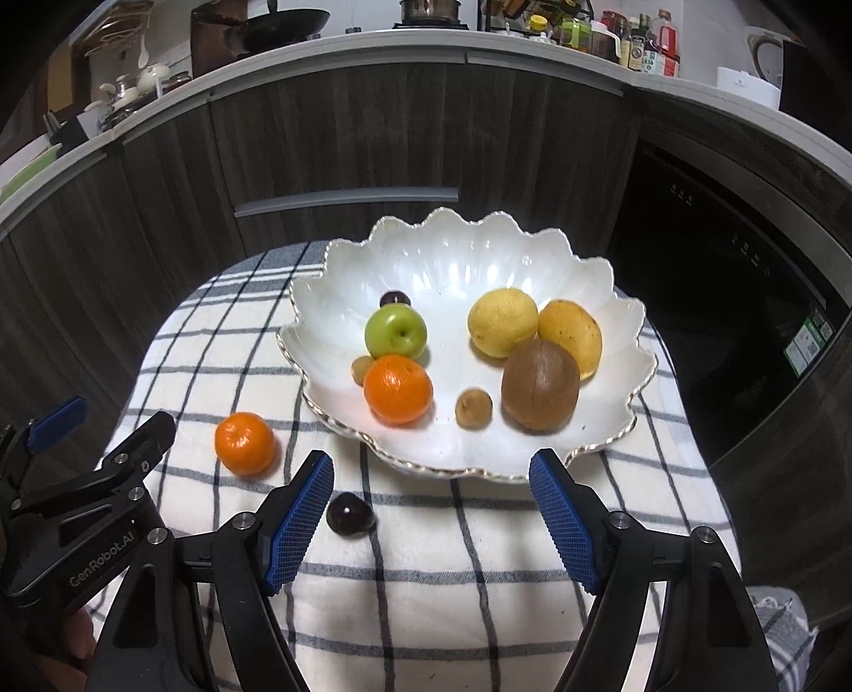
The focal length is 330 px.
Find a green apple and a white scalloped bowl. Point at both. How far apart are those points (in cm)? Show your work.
Green apple: pixel (395, 333), depth ~ 24.0 cm
White scalloped bowl: pixel (453, 265), depth ~ 33.4 cm
Offset across the image ~ 9.6 cm
Depth offset = 33.4 - 24.0 = 9.4 cm
Straight-line distance = sqrt(offset across the image**2 + depth offset**2) = sqrt(9.6**2 + 9.4**2) = 13.4 cm
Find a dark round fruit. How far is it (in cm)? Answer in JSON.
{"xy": [349, 512], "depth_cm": 17.9}
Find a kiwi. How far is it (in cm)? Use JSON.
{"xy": [539, 384], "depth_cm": 20.5}
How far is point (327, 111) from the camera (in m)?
0.528
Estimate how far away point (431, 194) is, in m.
0.699
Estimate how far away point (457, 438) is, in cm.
22.9
